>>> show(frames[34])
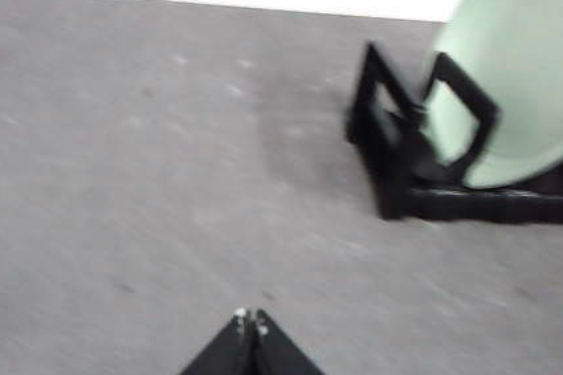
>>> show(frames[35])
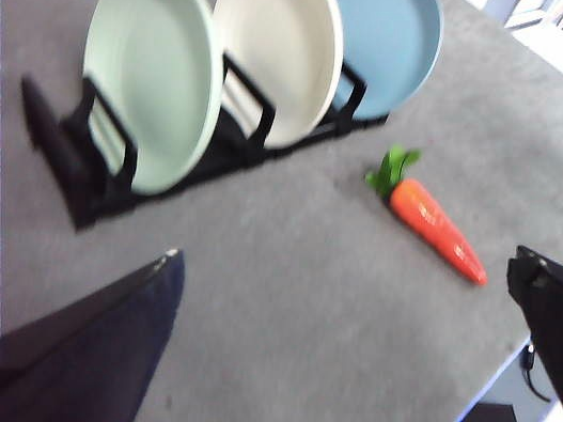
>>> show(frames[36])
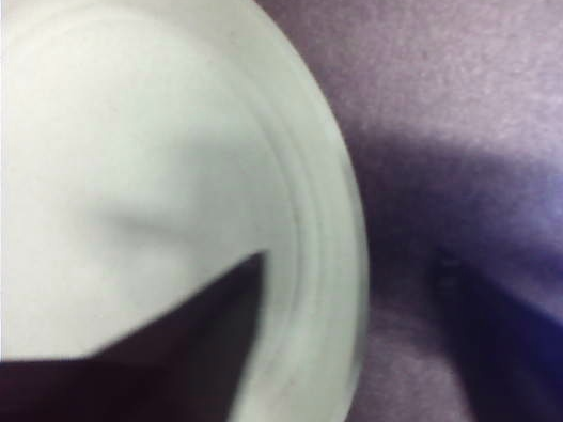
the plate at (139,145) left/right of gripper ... left
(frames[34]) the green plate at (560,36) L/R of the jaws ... right
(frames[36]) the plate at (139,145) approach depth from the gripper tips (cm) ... 3.5
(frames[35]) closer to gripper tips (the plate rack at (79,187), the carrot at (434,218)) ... plate rack
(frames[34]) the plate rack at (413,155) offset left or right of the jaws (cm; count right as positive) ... +9.9
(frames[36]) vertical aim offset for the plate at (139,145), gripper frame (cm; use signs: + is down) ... -2.3
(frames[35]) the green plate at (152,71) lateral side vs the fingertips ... left
